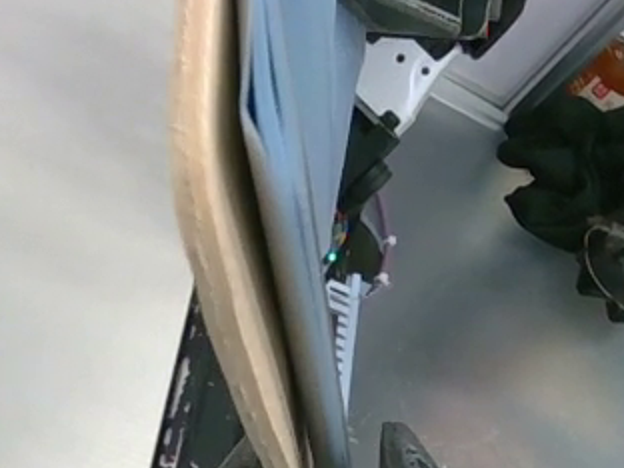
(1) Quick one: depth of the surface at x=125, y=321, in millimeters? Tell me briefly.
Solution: Along the camera's viewing axis, the surface at x=125, y=321 is 584 millimeters out.
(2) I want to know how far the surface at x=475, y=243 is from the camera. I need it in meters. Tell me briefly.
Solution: The range from the camera to the surface at x=475, y=243 is 0.812 meters.
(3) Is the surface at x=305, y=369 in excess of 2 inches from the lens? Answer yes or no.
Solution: Yes
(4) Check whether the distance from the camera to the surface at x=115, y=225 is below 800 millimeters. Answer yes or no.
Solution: Yes
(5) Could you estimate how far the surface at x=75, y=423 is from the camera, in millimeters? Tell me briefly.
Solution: In this image, the depth of the surface at x=75, y=423 is roughly 525 millimeters.
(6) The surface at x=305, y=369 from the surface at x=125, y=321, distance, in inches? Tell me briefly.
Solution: The 3D distance between the surface at x=305, y=369 and the surface at x=125, y=321 comes to 19.4 inches.
